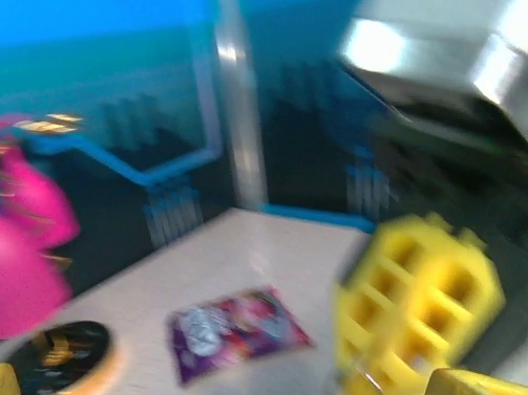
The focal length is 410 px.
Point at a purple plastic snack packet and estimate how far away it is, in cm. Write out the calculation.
Position in the image: (222, 333)
Edge pixels: (174, 350), (290, 313)
Size in the image = sqrt((290 - 174)**2 + (350 - 313)**2) = 122 px
Physical size ~ 15.4 cm
Depth = focal length * physical size / size in the image = 410 * 15.4 / 122 = 51.8 cm
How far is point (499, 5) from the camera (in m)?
0.073
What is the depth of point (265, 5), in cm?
78.4
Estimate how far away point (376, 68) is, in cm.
9.3
